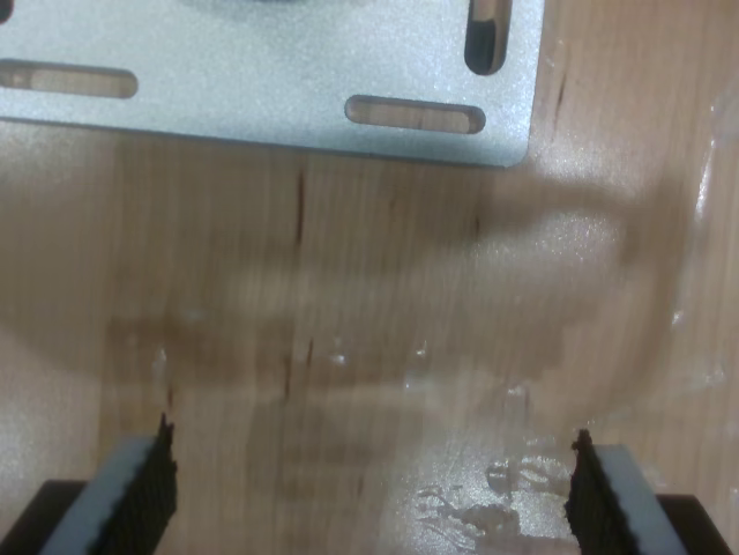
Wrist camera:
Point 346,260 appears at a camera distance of 16.7 centimetres.
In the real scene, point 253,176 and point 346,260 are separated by 2.9 centimetres, point to point.
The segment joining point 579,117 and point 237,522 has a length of 12.7 centimetres.
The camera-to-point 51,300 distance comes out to 16.7 centimetres.
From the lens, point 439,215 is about 16.6 centimetres away.
